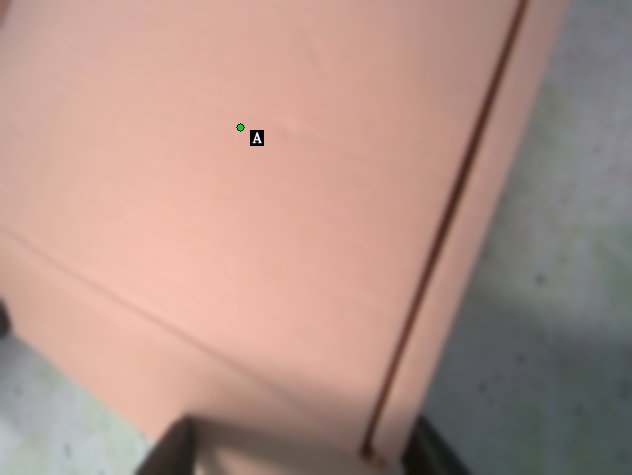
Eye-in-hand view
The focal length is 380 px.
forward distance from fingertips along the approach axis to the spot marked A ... 1 inch
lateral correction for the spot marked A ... left
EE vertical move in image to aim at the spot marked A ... up
